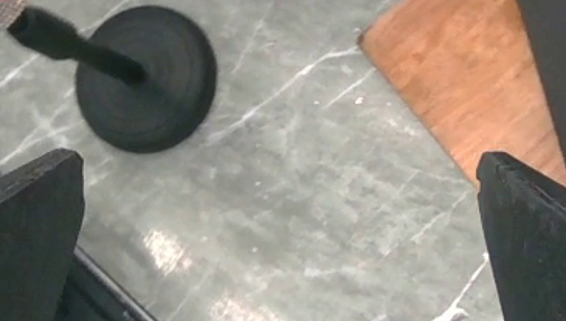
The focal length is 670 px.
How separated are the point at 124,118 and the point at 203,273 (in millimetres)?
124

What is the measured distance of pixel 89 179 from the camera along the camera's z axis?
0.51 metres

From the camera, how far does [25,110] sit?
53.0 centimetres

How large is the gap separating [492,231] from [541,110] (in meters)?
0.30

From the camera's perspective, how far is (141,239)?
1.615 feet

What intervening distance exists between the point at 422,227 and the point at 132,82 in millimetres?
224

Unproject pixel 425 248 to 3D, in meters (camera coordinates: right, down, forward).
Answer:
(0.091, 0.055, 0.436)

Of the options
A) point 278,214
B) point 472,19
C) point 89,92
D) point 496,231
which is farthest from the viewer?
point 89,92

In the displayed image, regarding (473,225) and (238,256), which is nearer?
(473,225)

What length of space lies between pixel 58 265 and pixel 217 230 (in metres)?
0.34

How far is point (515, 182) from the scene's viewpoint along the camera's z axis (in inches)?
4.77

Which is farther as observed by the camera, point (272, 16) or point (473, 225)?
point (272, 16)

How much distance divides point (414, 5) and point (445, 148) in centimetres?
9.7

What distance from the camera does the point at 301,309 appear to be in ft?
1.50

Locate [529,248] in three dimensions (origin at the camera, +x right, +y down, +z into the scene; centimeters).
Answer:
(4.1, 1.5, 11.4)

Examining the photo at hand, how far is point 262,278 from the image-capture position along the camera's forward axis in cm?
46.5

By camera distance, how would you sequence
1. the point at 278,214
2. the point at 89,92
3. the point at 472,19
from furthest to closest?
the point at 89,92 → the point at 278,214 → the point at 472,19

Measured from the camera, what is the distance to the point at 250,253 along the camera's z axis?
0.47m

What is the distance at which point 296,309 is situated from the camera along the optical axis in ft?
1.50

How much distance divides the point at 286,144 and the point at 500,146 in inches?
5.61

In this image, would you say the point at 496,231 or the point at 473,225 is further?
the point at 473,225

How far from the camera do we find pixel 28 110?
529mm

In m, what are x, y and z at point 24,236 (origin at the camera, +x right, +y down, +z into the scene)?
(-0.046, 0.013, 0.122)
